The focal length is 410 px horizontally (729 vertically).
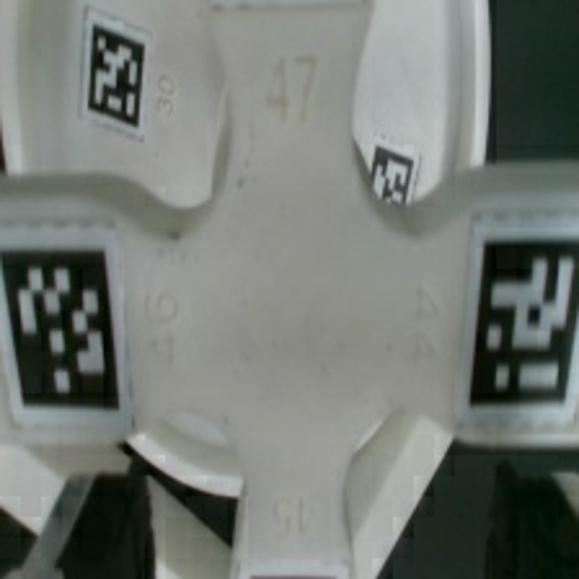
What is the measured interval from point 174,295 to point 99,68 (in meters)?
0.12

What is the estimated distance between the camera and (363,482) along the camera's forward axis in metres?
0.22

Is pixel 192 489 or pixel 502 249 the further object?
pixel 192 489

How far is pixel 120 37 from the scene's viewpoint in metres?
0.17

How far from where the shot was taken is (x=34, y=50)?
0.531 feet

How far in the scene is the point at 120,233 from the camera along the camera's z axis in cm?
7.5

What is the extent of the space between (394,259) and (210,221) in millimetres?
34

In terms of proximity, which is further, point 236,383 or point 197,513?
point 197,513

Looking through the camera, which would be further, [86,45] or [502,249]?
[86,45]

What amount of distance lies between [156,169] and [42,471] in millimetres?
92

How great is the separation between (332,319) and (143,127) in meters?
0.13

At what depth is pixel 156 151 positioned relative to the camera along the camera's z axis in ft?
0.59

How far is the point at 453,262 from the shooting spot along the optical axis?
0.08 m

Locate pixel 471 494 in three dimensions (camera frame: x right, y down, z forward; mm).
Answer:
(111, 74, 256)

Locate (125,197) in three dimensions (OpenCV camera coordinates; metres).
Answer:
(-0.032, -0.009, 0.078)

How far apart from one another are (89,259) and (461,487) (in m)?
0.24

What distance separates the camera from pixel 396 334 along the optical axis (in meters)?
0.08

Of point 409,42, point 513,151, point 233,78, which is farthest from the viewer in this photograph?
point 513,151

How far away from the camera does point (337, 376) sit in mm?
82

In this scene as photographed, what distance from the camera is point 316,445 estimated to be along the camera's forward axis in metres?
0.09

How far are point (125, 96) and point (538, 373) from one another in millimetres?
162

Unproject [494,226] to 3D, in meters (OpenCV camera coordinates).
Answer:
(0.037, -0.006, 0.076)

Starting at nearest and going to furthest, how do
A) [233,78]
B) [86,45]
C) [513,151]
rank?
[233,78], [86,45], [513,151]
